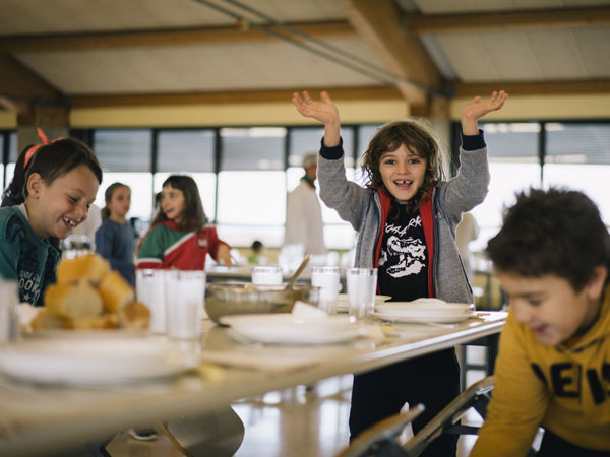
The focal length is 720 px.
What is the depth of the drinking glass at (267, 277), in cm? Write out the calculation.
Edge pixels: (251, 275), (282, 275)
Real span ≈ 7.9 cm
Span in the image = 282 - 251 = 31 px
Depth = focal length · real span / span in the image = 720 · 7.9 / 31 = 183.5 cm
